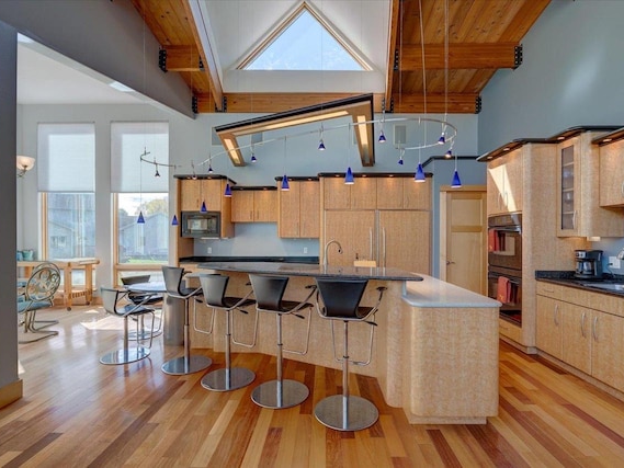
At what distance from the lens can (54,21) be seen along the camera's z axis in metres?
3.13

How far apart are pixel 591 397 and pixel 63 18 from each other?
595cm

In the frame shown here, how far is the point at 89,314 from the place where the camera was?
18.9 ft

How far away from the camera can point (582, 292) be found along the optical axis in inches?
120

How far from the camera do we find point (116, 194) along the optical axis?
6.59 meters

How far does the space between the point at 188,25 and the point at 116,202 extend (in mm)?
3644

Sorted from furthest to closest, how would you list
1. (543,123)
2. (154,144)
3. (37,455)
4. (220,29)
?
(154,144) > (220,29) > (543,123) > (37,455)

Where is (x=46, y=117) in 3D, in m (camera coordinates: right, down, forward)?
(-5.18, -2.27, 6.52)

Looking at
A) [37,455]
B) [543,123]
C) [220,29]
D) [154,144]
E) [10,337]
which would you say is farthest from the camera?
[154,144]

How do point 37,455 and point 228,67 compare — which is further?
point 228,67

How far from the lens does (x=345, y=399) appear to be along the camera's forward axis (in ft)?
7.94

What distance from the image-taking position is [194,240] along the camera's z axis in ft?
20.9

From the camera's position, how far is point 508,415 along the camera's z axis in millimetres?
2494

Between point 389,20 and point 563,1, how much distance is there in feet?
6.75

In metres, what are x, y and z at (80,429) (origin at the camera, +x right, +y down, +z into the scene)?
(-1.63, 1.37, 2.35)

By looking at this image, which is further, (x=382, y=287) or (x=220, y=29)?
(x=220, y=29)

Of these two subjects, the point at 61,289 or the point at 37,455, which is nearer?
the point at 37,455

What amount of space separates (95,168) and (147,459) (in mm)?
6130

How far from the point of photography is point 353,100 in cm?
407

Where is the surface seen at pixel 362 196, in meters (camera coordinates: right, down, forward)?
(0.87, -0.64, 5.62)

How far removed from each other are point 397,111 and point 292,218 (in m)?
2.84

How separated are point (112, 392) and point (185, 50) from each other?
485 cm

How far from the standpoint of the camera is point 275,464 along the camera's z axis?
6.42 ft
